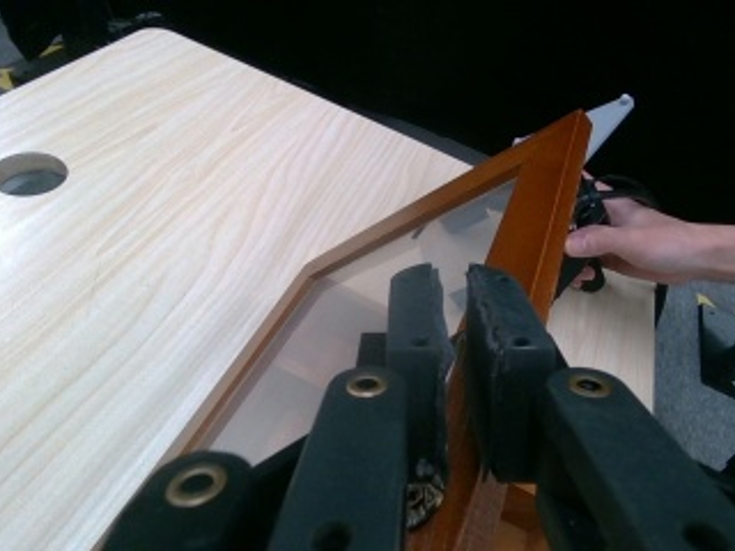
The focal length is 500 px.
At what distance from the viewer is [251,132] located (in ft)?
1.597

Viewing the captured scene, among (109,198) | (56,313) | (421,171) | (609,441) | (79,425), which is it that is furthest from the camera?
(421,171)

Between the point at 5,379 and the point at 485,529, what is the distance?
31.5 centimetres

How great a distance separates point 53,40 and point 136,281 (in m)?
1.536

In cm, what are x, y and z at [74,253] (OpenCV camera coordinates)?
(-20.4, -1.5, 36.2)

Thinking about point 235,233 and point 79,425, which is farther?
point 235,233

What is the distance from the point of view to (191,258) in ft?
1.251

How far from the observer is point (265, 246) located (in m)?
0.402

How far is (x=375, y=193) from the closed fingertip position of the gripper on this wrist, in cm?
36.6

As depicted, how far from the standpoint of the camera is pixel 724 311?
1.518m

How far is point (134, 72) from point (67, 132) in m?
0.108

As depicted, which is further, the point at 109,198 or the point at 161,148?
the point at 161,148

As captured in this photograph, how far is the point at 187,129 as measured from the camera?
1.541 feet

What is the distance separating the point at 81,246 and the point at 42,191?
0.233 feet

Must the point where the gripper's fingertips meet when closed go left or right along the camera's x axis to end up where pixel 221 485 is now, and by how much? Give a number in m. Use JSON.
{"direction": "left", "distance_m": 0.034}

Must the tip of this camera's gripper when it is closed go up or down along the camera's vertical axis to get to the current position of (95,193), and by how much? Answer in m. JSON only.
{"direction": "up", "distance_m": 0.071}

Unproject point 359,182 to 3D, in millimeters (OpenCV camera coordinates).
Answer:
(-7, -88, 475)

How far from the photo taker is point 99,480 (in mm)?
277

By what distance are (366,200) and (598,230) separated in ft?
0.672

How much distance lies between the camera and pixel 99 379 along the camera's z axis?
31.1 cm

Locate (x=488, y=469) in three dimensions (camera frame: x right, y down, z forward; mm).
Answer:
(21, 33, 83)

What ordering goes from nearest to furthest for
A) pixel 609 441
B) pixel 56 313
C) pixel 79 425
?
1. pixel 609 441
2. pixel 79 425
3. pixel 56 313

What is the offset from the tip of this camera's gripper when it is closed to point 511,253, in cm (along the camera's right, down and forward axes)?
(2.8, -1.4, 4.2)

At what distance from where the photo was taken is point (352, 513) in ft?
0.167

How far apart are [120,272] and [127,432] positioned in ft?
0.390

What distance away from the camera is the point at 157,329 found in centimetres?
33.9

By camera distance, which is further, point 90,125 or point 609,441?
point 90,125
